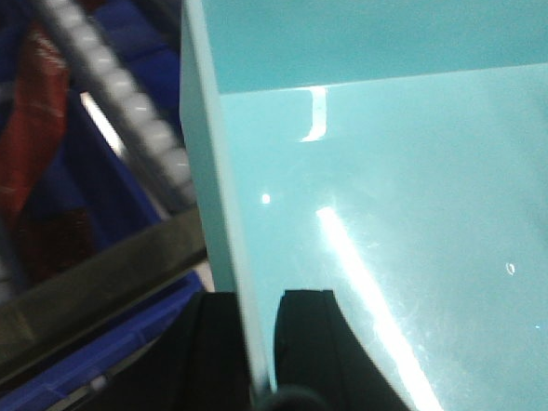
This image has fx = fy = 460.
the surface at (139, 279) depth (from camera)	33.9 cm
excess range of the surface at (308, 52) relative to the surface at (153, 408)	13.8 cm
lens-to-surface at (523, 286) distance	23.2 cm
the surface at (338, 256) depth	20.8 cm
